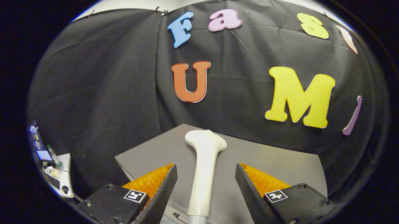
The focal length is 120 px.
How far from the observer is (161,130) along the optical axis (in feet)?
2.98

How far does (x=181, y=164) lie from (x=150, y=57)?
783 mm

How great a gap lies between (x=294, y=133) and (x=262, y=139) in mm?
197

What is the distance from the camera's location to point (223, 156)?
296 mm

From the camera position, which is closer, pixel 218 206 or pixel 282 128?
pixel 218 206

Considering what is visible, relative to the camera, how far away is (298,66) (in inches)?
15.71

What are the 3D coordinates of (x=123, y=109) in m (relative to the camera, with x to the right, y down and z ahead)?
(-0.465, -0.021, 0.639)

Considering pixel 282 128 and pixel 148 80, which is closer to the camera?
pixel 282 128

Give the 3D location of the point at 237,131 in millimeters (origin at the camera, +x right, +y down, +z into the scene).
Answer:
(218, 125, 668)

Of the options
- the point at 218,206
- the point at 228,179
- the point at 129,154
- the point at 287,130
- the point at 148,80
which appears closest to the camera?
the point at 218,206

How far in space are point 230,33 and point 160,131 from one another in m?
0.90

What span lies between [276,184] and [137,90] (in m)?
0.81

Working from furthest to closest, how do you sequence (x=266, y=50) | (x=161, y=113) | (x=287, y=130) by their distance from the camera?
(x=161, y=113) > (x=287, y=130) > (x=266, y=50)

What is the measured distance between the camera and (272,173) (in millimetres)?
213

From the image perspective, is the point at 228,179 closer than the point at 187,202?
No

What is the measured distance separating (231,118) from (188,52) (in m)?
0.53

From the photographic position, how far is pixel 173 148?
1.095 ft

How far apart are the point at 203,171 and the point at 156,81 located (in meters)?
0.75

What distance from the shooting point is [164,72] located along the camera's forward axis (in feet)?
2.46

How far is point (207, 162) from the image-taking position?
0.715ft

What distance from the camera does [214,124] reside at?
0.73 meters

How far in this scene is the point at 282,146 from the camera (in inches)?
21.63

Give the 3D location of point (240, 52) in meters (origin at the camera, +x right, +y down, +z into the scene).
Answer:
(0.202, -0.352, 0.534)
